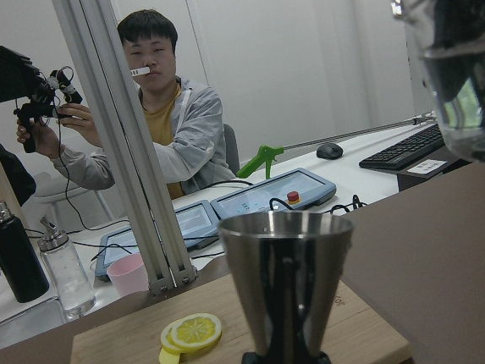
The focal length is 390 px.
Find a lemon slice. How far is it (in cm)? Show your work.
Position in the image: (195, 332)
Edge pixels: (172, 341), (220, 322)
Size in the image = √((220 − 172)² + (341 − 322)²) = 52 px
Real size ≈ 5.7 cm
Depth = focal length × real size / size in the image = 390 × 5.7 / 52 = 42.8 cm
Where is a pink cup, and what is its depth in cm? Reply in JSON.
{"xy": [127, 273], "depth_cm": 71.7}
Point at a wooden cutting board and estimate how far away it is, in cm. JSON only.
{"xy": [359, 338], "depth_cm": 39.1}
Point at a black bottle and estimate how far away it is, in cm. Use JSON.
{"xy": [7, 240], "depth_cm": 82.9}
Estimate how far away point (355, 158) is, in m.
1.243
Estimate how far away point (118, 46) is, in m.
0.494
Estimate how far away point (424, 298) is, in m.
0.445
